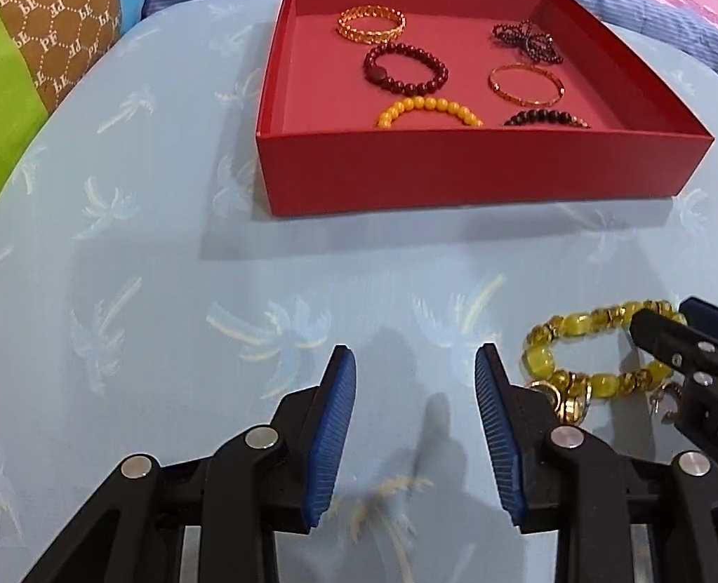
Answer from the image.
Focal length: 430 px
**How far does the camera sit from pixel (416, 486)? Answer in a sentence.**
It's roughly 14.0 cm from the lens.

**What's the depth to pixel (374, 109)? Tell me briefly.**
24.3 cm or so.

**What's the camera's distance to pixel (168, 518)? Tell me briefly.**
Roughly 7.2 cm.

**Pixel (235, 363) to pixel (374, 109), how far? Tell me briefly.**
Around 16.9 cm, point to point.

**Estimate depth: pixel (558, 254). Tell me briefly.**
19.0 cm.

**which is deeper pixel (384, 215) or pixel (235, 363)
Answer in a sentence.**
Pixel (384, 215) is farther.

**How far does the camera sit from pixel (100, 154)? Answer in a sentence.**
Its depth is about 22.5 cm.

